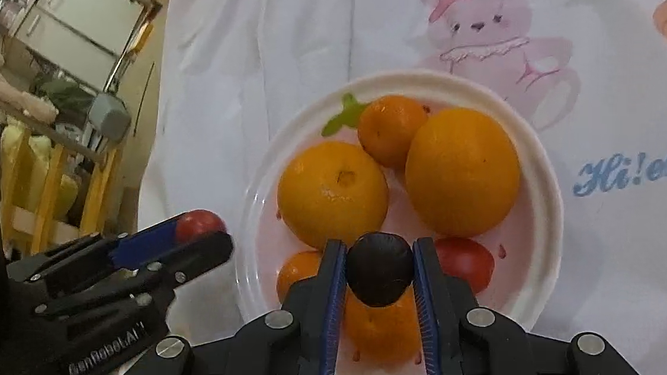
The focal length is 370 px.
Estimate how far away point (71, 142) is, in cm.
102.5
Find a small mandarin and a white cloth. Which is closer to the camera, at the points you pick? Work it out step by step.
Small mandarin: pixel (391, 129), depth ≈ 20.1 cm
White cloth: pixel (661, 267), depth ≈ 12.7 cm
Depths: 12.7 < 20.1
Closer to the camera: white cloth
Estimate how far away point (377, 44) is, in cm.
25.9
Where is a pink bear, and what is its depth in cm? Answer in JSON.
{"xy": [483, 24], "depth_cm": 22.6}
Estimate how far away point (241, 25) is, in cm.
33.3
